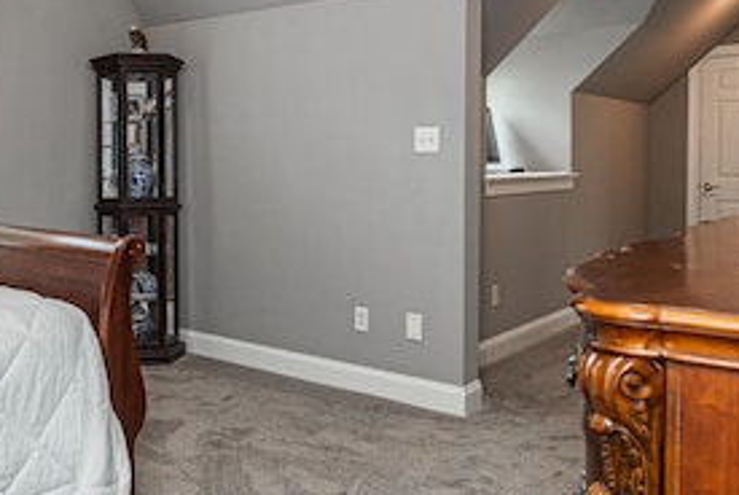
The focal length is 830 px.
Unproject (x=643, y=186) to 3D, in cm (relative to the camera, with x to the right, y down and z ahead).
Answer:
(216, -52, 756)

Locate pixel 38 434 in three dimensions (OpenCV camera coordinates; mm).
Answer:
(-885, 506, 2130)

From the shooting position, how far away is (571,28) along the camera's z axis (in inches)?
236

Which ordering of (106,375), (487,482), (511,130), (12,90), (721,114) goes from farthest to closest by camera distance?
(721,114) → (511,130) → (12,90) → (487,482) → (106,375)

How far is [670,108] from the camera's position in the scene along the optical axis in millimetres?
7720

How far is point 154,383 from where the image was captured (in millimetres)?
4107

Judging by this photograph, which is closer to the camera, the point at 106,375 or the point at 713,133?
the point at 106,375

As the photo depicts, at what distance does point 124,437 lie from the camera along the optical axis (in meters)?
2.42

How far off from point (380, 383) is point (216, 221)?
1299 millimetres

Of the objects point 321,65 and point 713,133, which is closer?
point 321,65

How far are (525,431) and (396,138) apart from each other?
1.40 meters

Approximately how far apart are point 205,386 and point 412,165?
1476mm

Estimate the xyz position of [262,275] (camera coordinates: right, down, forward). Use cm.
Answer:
(-60, 15, 454)

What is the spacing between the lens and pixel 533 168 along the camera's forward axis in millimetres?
6227

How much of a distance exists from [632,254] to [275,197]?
2.97m

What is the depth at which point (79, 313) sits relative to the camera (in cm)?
228

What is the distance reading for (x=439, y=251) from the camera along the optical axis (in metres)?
3.98

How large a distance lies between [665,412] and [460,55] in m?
2.96

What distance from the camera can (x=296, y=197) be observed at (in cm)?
438

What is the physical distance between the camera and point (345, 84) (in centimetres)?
417

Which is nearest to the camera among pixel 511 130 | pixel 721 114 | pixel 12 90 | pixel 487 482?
pixel 487 482

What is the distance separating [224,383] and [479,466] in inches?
56.7

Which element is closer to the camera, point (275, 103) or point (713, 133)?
point (275, 103)
